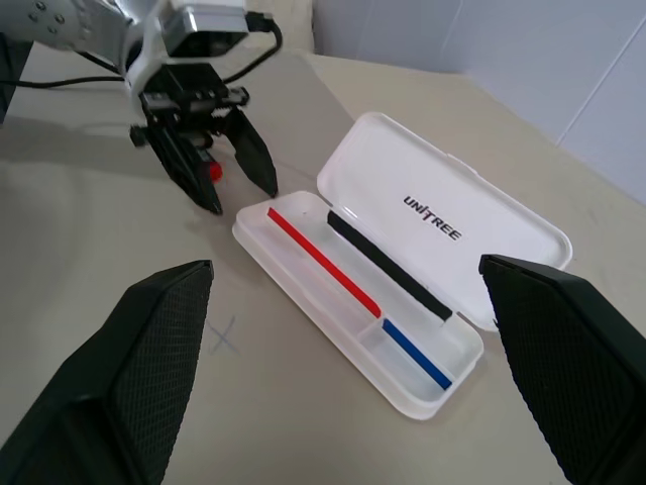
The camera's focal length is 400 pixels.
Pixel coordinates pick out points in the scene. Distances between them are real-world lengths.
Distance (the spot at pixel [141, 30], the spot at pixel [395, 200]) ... 20.7 centimetres.
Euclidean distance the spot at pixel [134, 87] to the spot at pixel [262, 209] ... 12.7 centimetres.
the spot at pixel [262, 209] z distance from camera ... 32.8 centimetres.
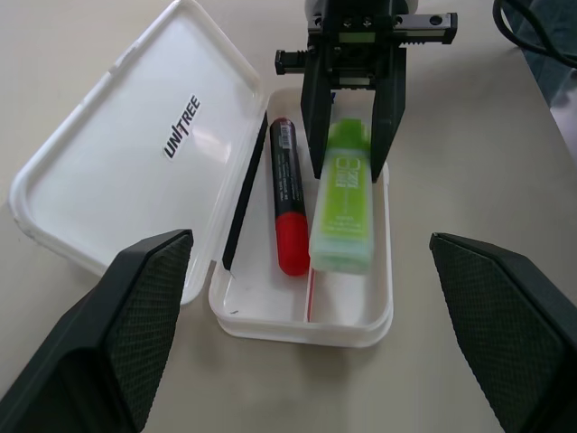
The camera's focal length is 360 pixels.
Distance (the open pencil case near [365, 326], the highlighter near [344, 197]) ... 6.2 centimetres.
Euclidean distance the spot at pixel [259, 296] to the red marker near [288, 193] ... 6.3 centimetres.
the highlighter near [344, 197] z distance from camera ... 16.7 centimetres.
